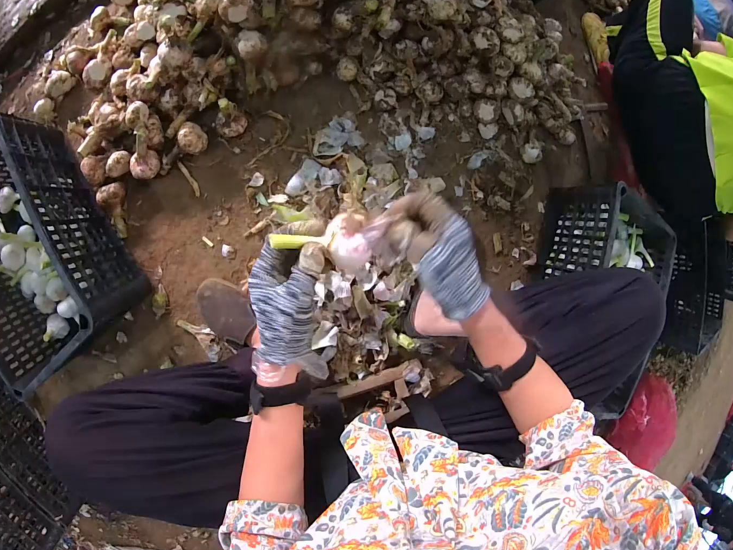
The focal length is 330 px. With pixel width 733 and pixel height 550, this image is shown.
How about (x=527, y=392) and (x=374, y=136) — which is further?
(x=374, y=136)

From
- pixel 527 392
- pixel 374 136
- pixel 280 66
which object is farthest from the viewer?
pixel 374 136

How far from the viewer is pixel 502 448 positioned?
39.1 cm

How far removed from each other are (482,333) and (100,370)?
736 mm

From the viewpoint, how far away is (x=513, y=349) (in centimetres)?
31.7

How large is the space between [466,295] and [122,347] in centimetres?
66.8

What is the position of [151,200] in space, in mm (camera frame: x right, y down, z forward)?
(-396, -144, 514)

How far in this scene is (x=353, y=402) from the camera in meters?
0.676

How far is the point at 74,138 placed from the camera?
1.461 feet

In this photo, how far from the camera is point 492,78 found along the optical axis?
494mm

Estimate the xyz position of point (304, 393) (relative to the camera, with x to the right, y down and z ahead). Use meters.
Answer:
(-0.061, 0.120, 0.317)

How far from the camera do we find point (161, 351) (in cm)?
55.6

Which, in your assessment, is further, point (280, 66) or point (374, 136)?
point (374, 136)

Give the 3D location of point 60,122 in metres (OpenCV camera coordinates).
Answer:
(-0.666, -0.363, 0.439)

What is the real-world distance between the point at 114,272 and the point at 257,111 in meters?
0.392

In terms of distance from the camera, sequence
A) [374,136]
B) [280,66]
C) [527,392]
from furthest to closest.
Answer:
[374,136]
[280,66]
[527,392]

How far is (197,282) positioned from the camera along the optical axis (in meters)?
0.555

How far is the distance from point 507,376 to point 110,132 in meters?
0.727

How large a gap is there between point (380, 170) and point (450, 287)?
36.3 centimetres

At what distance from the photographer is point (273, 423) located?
291 millimetres

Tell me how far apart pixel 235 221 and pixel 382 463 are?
46.4cm

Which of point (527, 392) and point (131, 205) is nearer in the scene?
point (527, 392)

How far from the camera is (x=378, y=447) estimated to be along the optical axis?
0.302 metres
